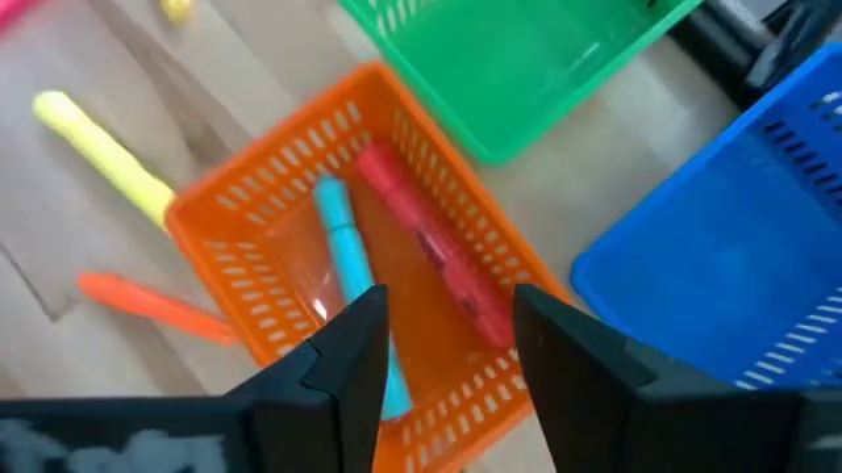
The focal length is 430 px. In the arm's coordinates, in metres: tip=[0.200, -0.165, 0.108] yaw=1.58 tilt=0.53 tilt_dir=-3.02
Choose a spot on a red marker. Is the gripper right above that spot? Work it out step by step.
Red marker: at (434, 256)
Going straight down, the gripper lands at: (453, 304)
Gap right in the picture ~ -0.009 m
Gap up in the picture ~ 0.023 m
Picture right, in the arm's axes = (cos(yaw), sin(yaw)) = (cos(1.58), sin(1.58)) = (-0.009, 1.000)
Picture up, in the arm's axes = (-sin(yaw), cos(yaw)) = (-1.000, -0.009)
Move = gap right * picture right + gap up * picture up = -0.009 * (-0.009, 1.000) + 0.023 * (-1.000, -0.009) = (-0.023, -0.009) m
Goal = tip + move = (0.200, -0.165) + (-0.023, -0.009) = (0.177, -0.174) m
Length of the move = sqrt((-0.023)**2 + (-0.009)**2) = 0.025 m
Lined up (within 0.02 m)? 0.025 >= 0.02, so no
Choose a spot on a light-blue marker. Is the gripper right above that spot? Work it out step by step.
Light-blue marker: at (351, 275)
Going straight down, the gripper lands at: (453, 304)
Gap right in the picture ~ -0.048 m
Gap up in the picture ~ 0.013 m
Picture right, in the arm's axes = (cos(yaw), sin(yaw)) = (cos(1.58), sin(1.58)) = (-0.009, 1.000)
Picture up, in the arm's axes = (-sin(yaw), cos(yaw)) = (-1.000, -0.009)
Move = gap right * picture right + gap up * picture up = -0.048 * (-0.009, 1.000) + 0.013 * (-1.000, -0.009) = (-0.013, -0.048) m
Goal = tip + move = (0.200, -0.165) + (-0.013, -0.048) = (0.187, -0.213) m
Length of the move = sqrt((-0.013)**2 + (-0.048)**2) = 0.050 m
Lined up (within 0.02 m)? 0.050 >= 0.02, so no
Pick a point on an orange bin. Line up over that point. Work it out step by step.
Orange bin: at (225, 197)
Going straight down, the gripper lands at: (453, 304)
Gap right in the picture ~ -0.099 m
Gap up in the picture ~ 0.045 m
Picture right, in the arm's axes = (cos(yaw), sin(yaw)) = (cos(1.58), sin(1.58)) = (-0.009, 1.000)
Picture up, in the arm's axes = (-sin(yaw), cos(yaw)) = (-1.000, -0.009)
Move = gap right * picture right + gap up * picture up = -0.099 * (-0.009, 1.000) + 0.045 * (-1.000, -0.009) = (-0.044, -0.099) m
Goal = tip + move = (0.200, -0.165) + (-0.044, -0.099) = (0.156, -0.264) m
Length of the move = sqrt((-0.044)**2 + (-0.099)**2) = 0.108 m
Lined up already (within 0.02 m)? 0.108 >= 0.02, so no
